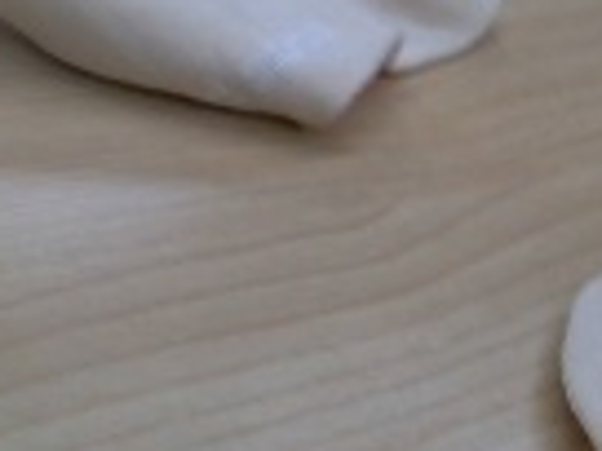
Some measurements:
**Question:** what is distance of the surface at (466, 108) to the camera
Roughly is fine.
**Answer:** 9 inches.

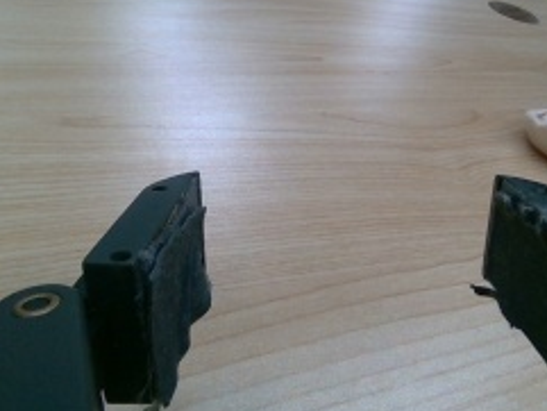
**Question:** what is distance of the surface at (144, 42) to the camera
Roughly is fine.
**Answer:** 10 inches.

